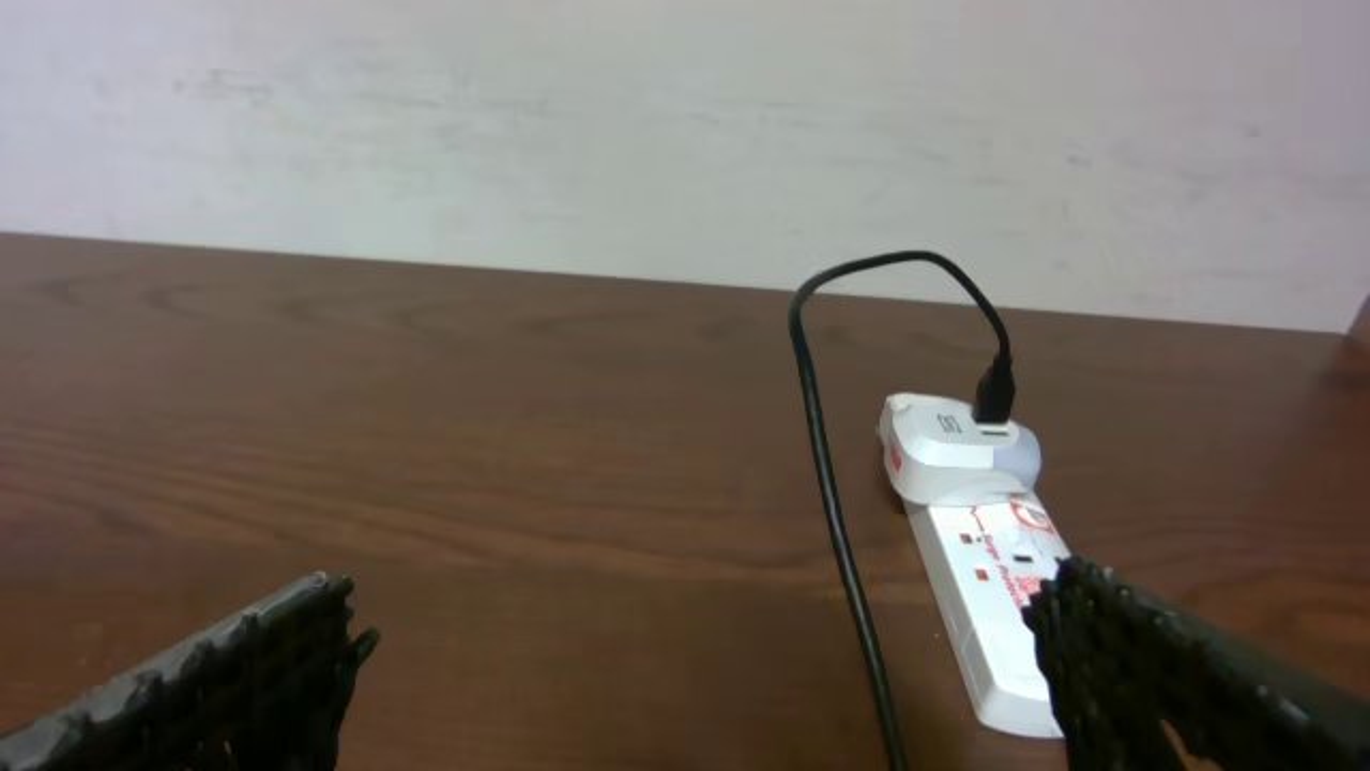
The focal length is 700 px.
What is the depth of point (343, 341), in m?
0.488
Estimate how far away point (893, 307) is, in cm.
57.7
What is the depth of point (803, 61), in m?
0.514
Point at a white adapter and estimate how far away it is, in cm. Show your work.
Position in the image: (964, 467)
Endpoints: (932, 582), (1058, 535)
Size in the image = √((1058 - 932)² + (582 - 535)²) = 134 px
Actual size ≈ 6.2 cm
Distance from the camera = focal length × actual size / size in the image = 700 × 6.2 / 134 = 32.4 cm
